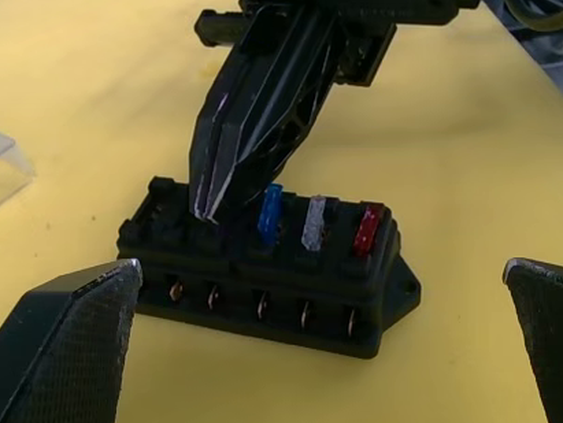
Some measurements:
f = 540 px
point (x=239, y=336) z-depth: 18.1 cm
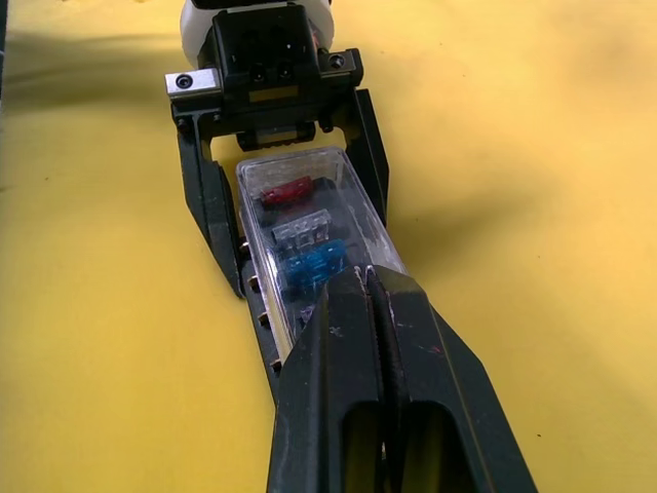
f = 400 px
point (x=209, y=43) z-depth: 15.9 cm
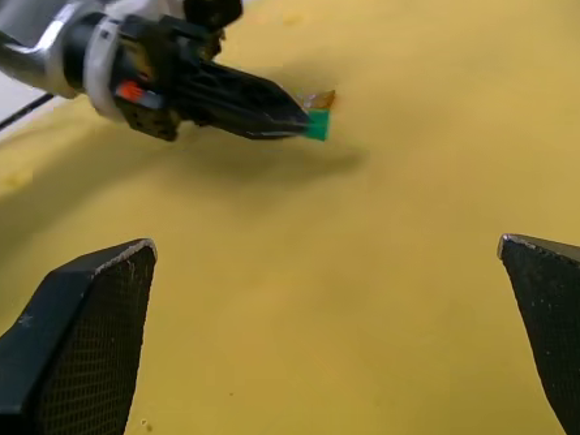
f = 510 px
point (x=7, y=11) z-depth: 28.0 cm
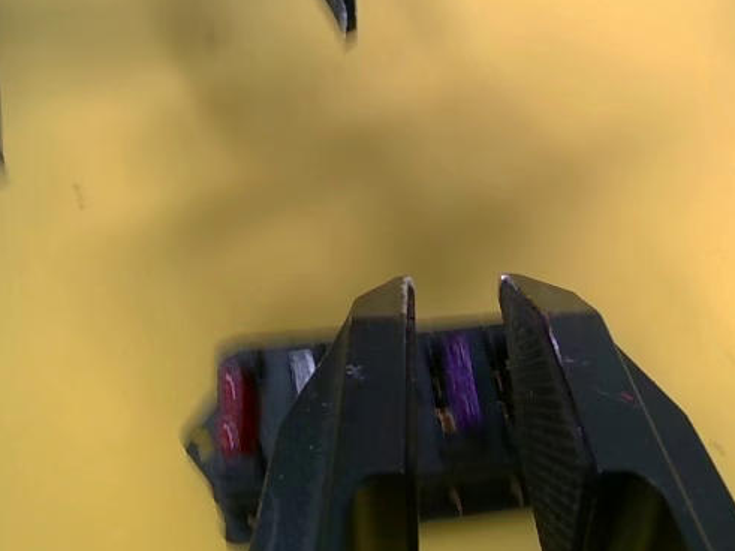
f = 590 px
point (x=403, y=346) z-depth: 7.3 cm
